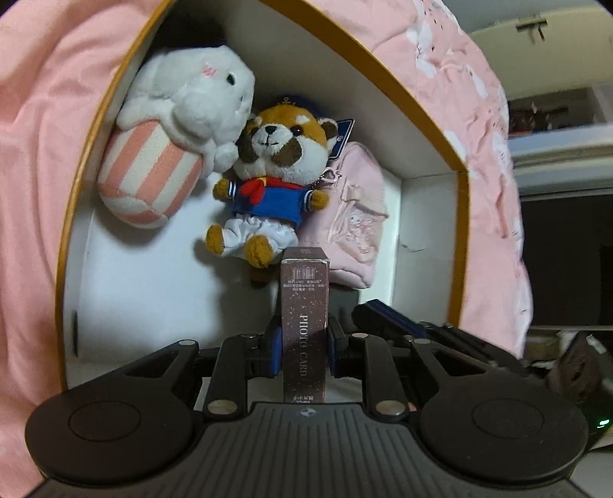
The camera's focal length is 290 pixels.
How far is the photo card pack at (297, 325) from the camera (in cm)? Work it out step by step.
Actual span ≈ 2.0 cm
Edge pixels: (281, 325), (326, 325)
Span in pixels = 326 - 281 = 45 px
Depth = focal length · actual span / span in pixels = 290 · 2.0 / 45 = 12.9 cm
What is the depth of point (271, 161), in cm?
16.6
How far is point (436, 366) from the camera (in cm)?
7.3
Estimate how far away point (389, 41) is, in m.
0.29
